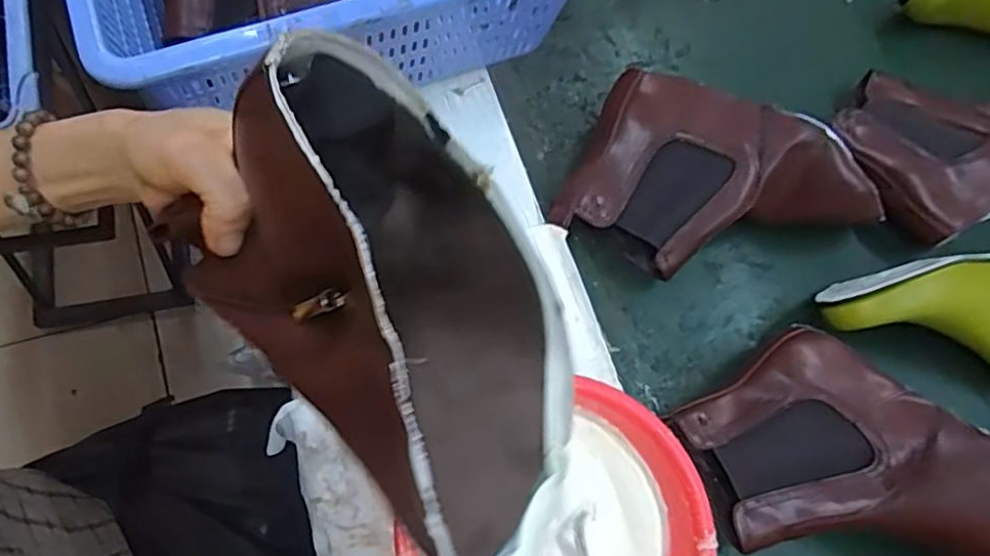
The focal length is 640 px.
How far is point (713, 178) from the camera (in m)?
0.501
